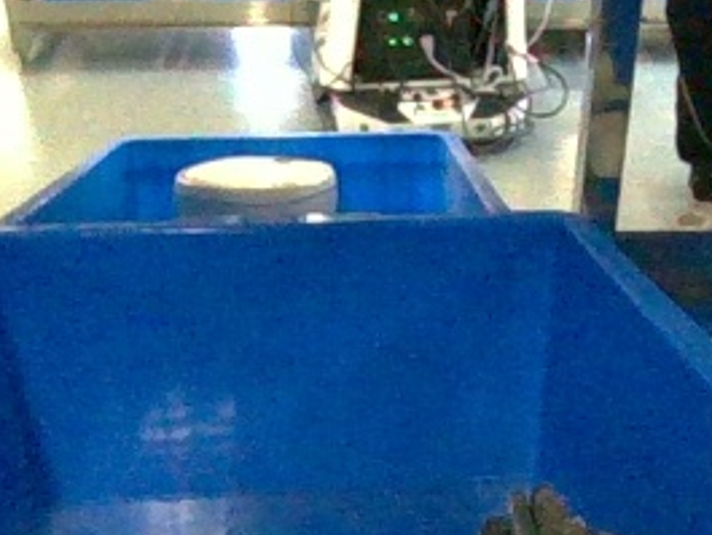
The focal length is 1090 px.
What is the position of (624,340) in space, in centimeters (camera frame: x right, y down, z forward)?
(12.3, 3.3, 49.1)

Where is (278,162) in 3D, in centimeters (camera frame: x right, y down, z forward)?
(-7.0, -9.5, 100.0)

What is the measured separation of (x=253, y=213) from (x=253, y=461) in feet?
1.033

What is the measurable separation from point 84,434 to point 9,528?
6.9 cm

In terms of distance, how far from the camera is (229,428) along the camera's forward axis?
641mm

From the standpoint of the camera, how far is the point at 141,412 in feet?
2.084

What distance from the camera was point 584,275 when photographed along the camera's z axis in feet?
1.846

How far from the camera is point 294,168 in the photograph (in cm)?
98.3

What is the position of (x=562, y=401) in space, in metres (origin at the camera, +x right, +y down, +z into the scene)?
(0.115, 0.075, 0.599)

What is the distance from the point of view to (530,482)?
64.8cm

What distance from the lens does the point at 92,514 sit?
63.4 cm

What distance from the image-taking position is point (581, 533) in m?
0.094

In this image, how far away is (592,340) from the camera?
21.34 inches

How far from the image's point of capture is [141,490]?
0.648 m
